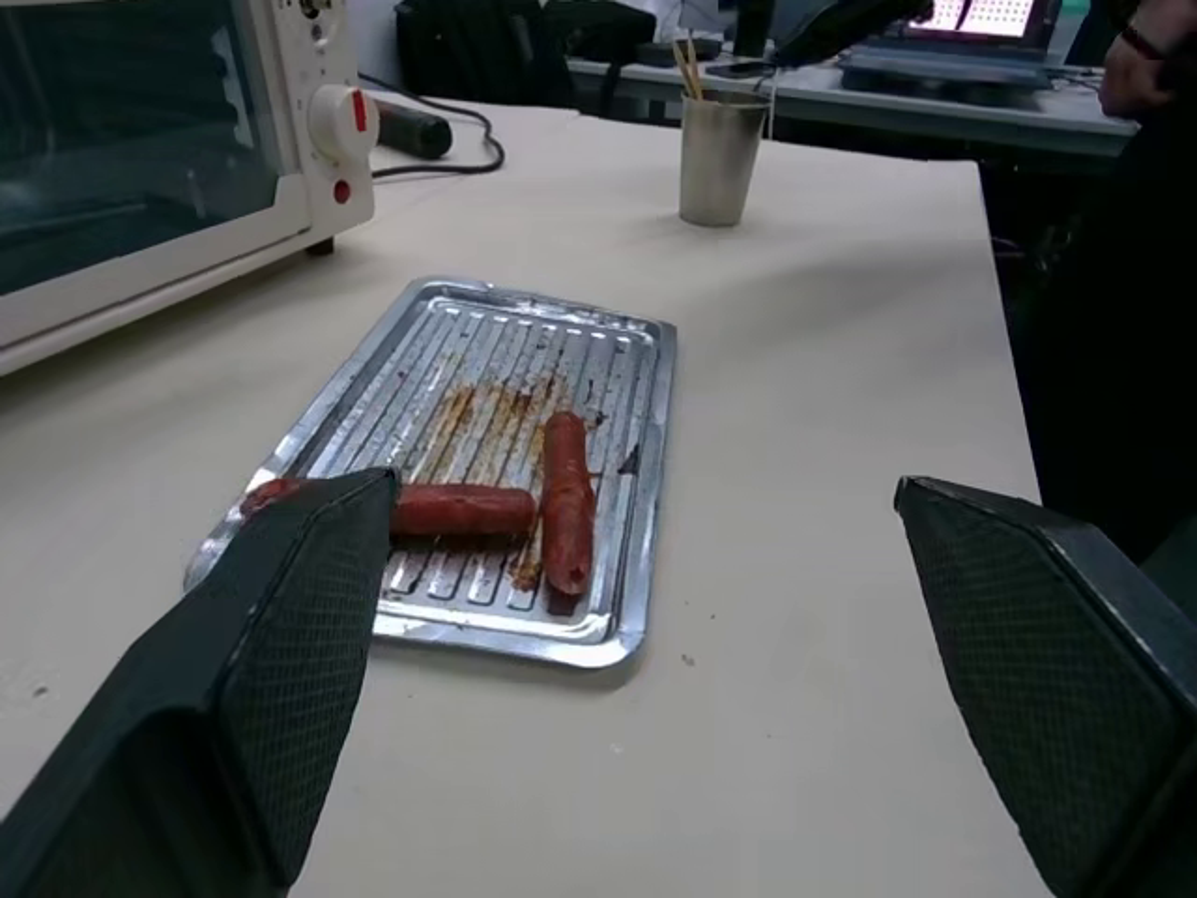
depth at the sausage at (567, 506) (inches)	9.9
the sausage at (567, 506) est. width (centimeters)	1.7
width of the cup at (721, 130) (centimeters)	5.1
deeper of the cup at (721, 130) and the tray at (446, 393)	cup
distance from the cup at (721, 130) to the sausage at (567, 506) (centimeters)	36.4
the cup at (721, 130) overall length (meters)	0.084
